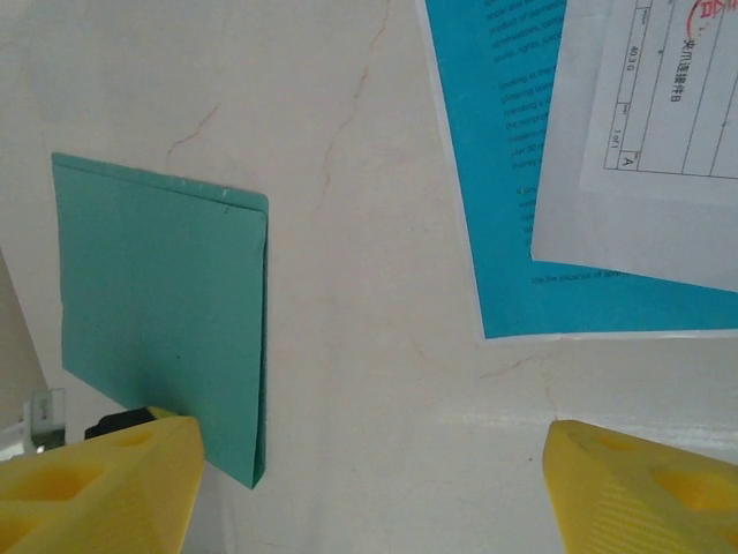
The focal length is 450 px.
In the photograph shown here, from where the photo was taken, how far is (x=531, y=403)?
243 millimetres

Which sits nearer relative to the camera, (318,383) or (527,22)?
(527,22)

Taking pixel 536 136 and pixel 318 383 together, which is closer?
pixel 536 136

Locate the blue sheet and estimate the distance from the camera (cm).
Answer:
(509, 231), 22.8 cm

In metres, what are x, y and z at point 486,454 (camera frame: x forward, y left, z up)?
(0.266, -0.070, -0.104)

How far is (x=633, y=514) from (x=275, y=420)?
1.093 feet

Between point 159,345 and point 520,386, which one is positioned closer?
point 520,386

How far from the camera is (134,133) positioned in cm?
38.0

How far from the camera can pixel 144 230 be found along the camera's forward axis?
1.325ft

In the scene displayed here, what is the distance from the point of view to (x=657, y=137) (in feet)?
0.606

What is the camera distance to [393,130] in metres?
0.249

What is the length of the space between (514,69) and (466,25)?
33 millimetres

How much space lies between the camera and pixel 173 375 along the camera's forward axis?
1.433 feet

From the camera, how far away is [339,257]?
0.954 feet

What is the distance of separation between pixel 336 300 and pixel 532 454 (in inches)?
5.84

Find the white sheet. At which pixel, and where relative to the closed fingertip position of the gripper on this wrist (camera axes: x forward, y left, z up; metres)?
(645, 150), offset (0.094, -0.115, 0.087)

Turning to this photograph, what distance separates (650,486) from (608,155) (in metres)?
0.168

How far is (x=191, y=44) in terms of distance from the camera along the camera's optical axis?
0.318 m

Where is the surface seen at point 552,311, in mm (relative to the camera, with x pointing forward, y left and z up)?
(225, -93, -17)
